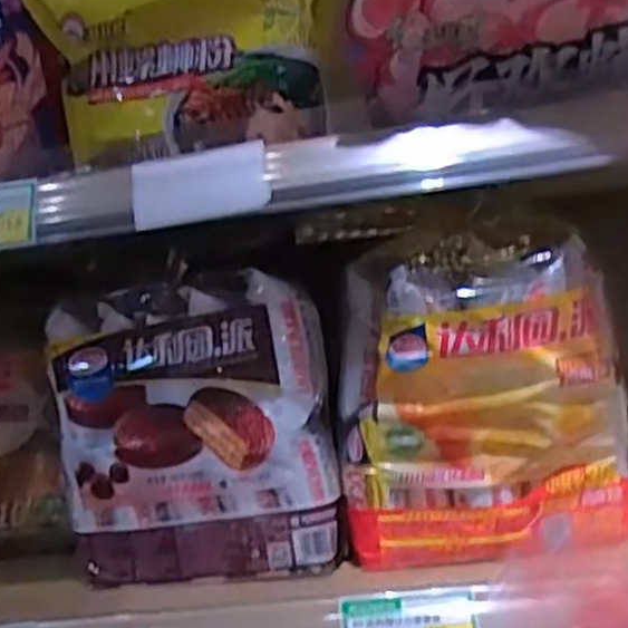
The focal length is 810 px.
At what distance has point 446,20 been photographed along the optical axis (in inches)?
17.23

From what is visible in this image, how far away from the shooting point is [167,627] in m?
0.474

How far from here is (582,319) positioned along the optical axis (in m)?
0.463

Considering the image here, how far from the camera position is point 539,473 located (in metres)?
0.475

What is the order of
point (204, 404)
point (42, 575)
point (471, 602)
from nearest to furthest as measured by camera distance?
point (471, 602) → point (204, 404) → point (42, 575)

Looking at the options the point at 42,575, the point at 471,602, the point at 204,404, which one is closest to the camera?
the point at 471,602

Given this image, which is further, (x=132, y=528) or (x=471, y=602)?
(x=132, y=528)

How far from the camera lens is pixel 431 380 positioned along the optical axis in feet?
1.522

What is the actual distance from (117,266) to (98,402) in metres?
0.089

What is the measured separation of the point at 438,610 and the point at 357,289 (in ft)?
0.646

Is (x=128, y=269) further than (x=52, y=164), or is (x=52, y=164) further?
(x=52, y=164)

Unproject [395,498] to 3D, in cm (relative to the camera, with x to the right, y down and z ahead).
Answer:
(4.9, 11.1, 48.7)

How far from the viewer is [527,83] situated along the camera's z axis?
467mm

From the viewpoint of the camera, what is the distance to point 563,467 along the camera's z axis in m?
0.479

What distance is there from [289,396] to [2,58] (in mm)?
357

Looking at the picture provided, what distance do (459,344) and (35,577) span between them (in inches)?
14.63

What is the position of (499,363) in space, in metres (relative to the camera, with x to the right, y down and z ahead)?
(0.100, 0.028, 0.454)

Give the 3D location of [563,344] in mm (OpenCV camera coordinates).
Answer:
(136, 18, 459)

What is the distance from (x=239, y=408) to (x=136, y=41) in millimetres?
302

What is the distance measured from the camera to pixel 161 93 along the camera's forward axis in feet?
2.045

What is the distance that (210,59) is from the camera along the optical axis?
61.5 cm

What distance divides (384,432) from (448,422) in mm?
37
